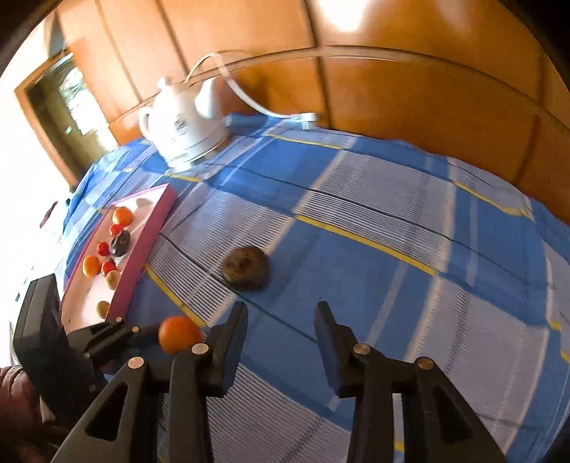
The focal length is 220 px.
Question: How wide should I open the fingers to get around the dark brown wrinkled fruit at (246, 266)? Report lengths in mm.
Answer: 45 millimetres

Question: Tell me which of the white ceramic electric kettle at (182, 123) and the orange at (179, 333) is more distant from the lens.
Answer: The white ceramic electric kettle

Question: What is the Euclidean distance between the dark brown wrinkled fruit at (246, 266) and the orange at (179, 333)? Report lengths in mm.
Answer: 85 millimetres

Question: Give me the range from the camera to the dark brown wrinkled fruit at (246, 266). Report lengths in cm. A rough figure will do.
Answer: 20 centimetres

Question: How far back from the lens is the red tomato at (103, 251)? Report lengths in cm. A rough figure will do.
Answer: 29 centimetres

